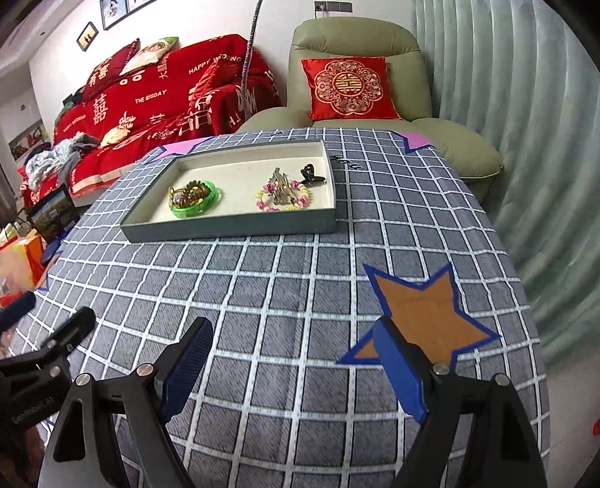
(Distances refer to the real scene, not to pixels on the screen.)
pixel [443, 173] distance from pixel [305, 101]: 91.9 cm
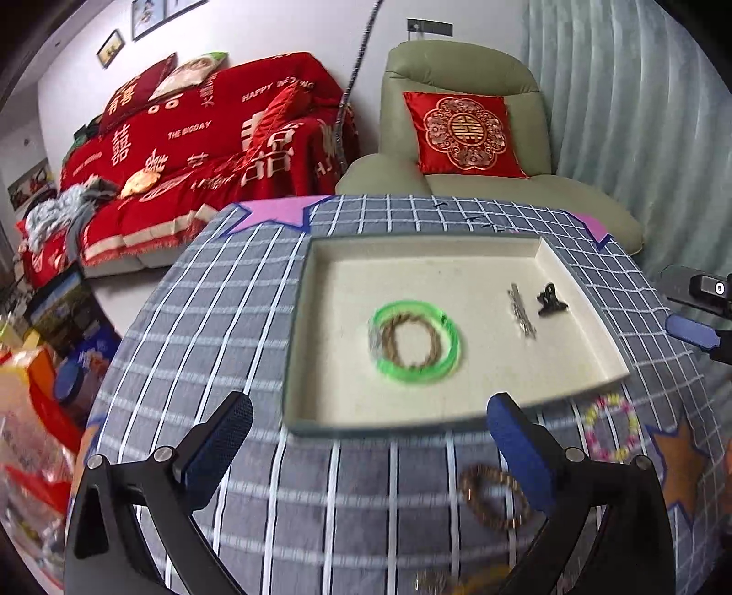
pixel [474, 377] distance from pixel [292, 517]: 17.1 cm
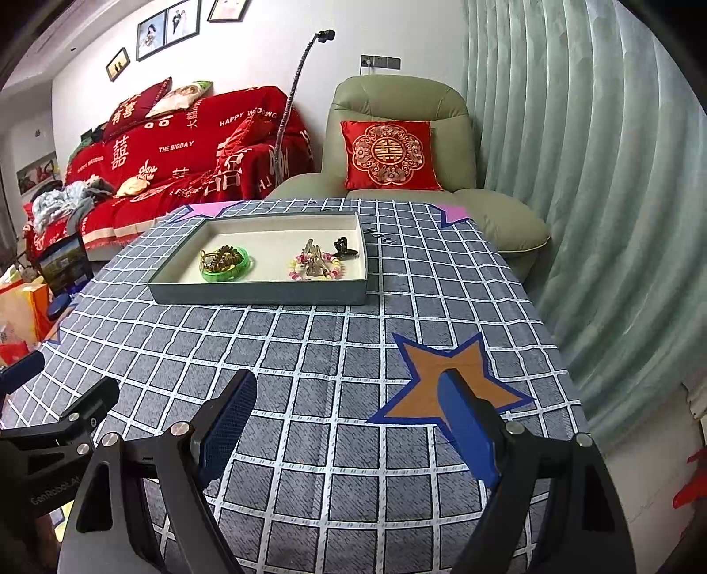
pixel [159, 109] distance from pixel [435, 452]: 221.6 cm
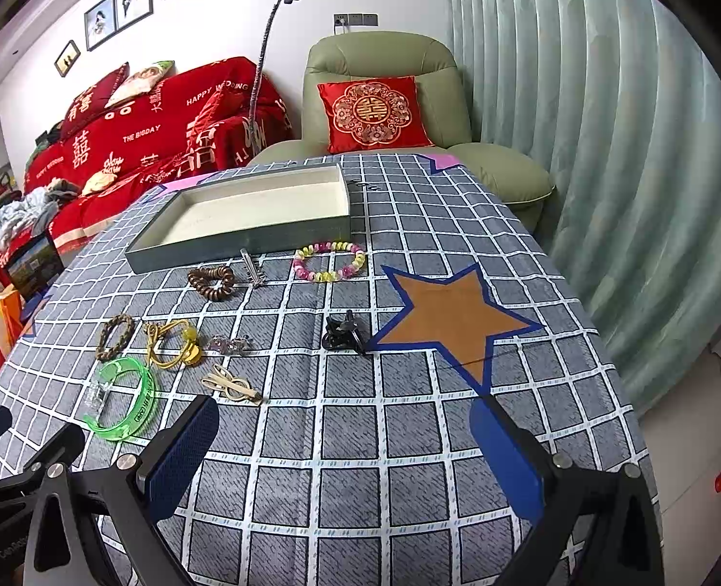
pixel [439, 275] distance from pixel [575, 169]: 75.8 cm
